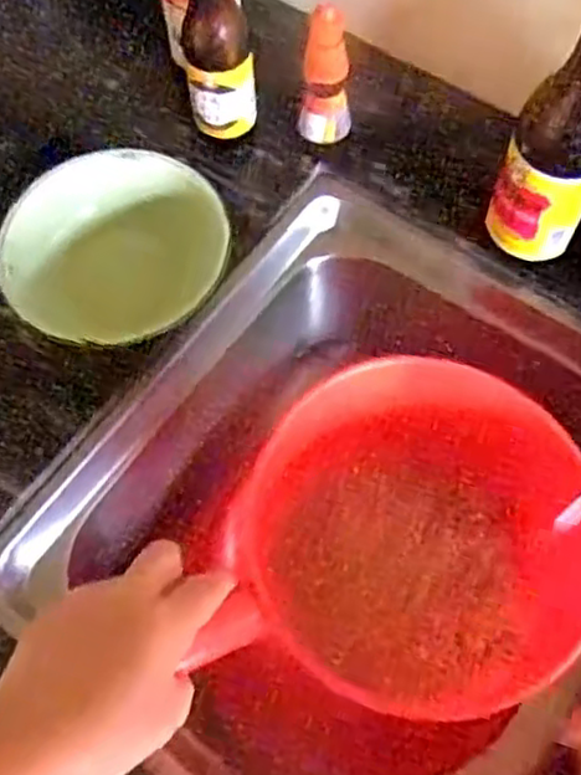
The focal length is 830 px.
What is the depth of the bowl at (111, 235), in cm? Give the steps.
Edge pixels: (0, 249), (229, 249)
Physical span ≈ 18.3 cm
Span in the image = 229 - 0 = 229 px
Distance from the camera = focal length × physical span / span in the image = 830 × 18.3 / 229 = 66.3 cm
